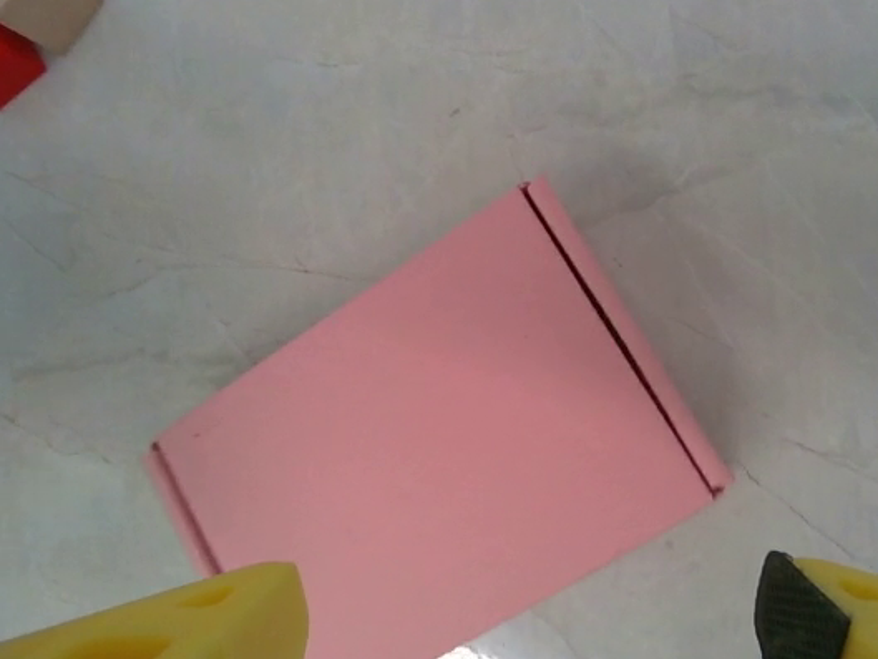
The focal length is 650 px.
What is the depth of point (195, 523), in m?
0.203
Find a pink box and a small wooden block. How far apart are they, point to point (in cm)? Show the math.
Pink box: pixel (477, 434), depth ≈ 18.4 cm
Small wooden block: pixel (45, 2), depth ≈ 25.9 cm
Gap in the image plane ≈ 24.1 cm
Depth gap = 25.9 - 18.4 = 7.5 cm
Straight-line distance = √(gap in the image plane² + depth gap²) = √(24.1² + 7.5²) = 25.2 cm
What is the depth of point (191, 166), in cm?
26.2
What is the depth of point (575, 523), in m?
0.177
